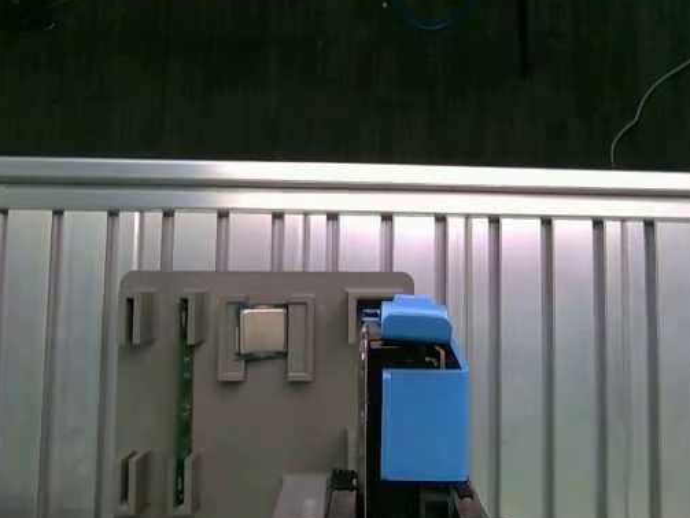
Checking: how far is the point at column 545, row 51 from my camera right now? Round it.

about 125 centimeters

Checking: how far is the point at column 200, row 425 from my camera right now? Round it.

about 38 centimeters

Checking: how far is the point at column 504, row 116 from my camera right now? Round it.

about 123 centimeters

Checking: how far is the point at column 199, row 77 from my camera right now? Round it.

about 123 centimeters

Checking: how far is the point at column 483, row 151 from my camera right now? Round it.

about 122 centimeters

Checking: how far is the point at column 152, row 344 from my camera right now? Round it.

about 38 centimeters

